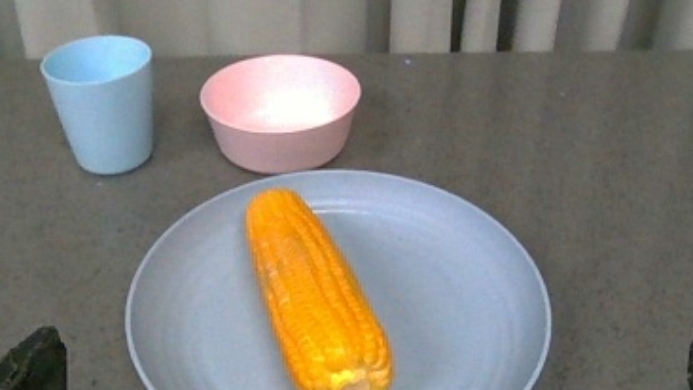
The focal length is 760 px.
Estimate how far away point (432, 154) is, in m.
0.57
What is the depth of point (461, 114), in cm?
62.6
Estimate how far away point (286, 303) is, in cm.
37.7
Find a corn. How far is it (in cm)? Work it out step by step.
Location: (332, 337)
Edge pixels: (272, 315), (358, 285)
Size in pixels = sqrt((358 - 272)^2 + (315 - 285)^2) = 91 px
Actual size ≈ 4.6 cm
Distance = focal length * actual size / size in pixels = 760 * 4.6 / 91 = 38.4 cm
